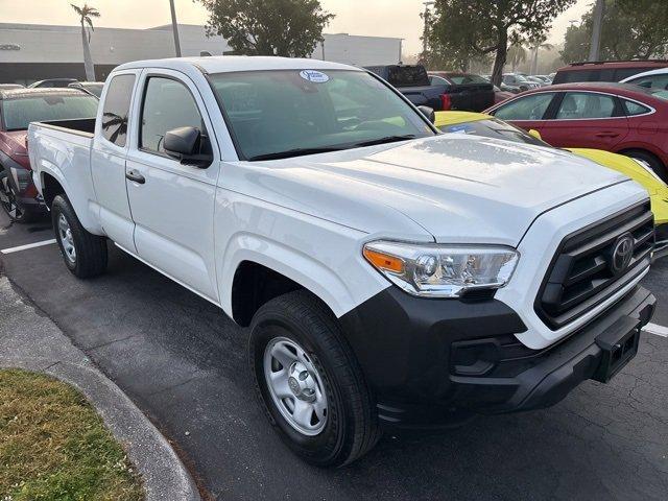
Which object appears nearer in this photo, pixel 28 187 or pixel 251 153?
pixel 251 153

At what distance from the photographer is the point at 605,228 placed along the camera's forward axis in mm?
2400

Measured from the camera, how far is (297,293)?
102 inches

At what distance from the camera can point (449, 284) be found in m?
2.09

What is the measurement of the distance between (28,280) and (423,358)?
4.76 m

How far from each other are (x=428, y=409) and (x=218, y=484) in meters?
1.17

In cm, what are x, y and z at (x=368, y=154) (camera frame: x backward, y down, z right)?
(-302, -53, 19)

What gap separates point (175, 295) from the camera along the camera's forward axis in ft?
16.2

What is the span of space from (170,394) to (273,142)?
1.69 m

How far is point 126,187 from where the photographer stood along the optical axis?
390cm

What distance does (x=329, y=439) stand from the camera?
2.51 metres

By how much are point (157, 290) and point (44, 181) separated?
1773mm

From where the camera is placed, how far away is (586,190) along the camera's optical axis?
97.7 inches

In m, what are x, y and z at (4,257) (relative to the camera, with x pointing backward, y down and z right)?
(-6.19, 0.08, -3.74)

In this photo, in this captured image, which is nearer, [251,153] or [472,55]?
[251,153]

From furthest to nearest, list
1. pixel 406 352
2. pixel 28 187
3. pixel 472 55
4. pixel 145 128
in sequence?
pixel 472 55 → pixel 28 187 → pixel 145 128 → pixel 406 352

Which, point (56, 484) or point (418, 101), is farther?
point (418, 101)

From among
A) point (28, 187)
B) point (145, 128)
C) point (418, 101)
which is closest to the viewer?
point (145, 128)

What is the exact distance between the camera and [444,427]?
2.25 metres

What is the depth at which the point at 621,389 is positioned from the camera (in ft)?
11.0

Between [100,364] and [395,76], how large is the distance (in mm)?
13680

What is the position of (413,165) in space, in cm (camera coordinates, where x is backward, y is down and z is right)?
(-277, -43, 41)

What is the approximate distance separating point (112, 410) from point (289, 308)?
1.33 metres
